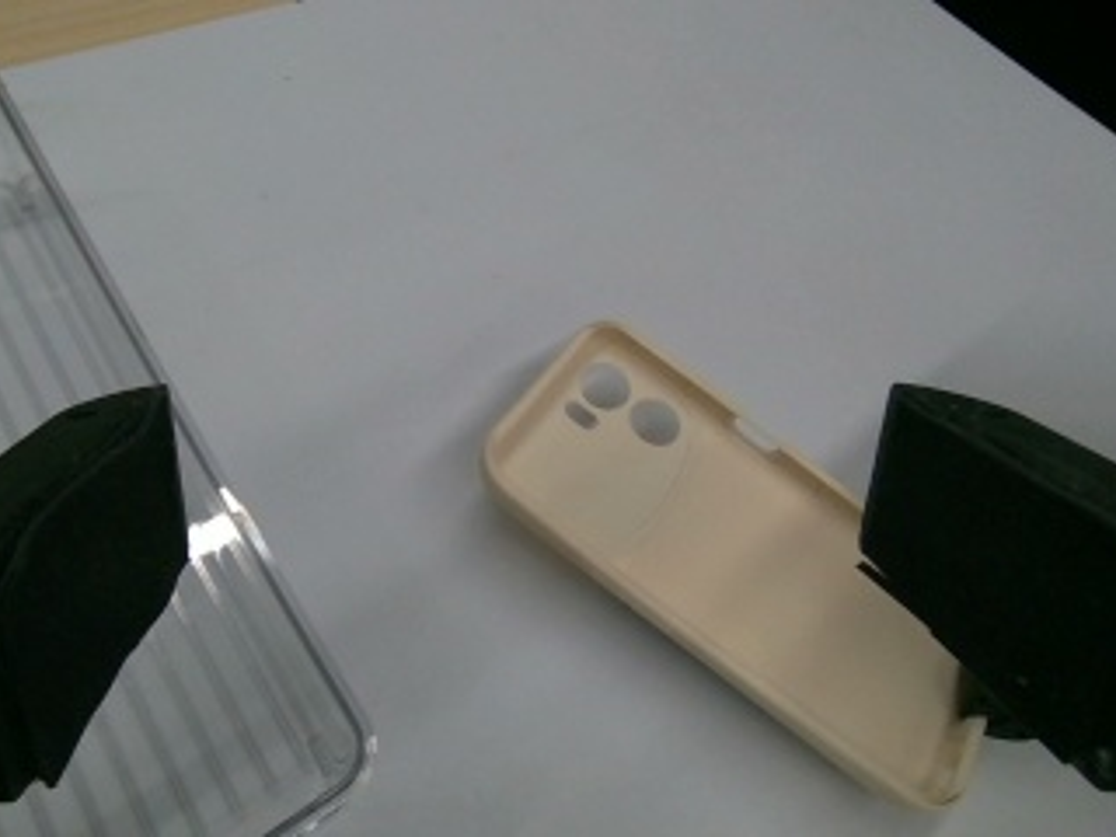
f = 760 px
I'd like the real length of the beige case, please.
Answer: 7.2 in
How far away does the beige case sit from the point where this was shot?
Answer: 10.6 in
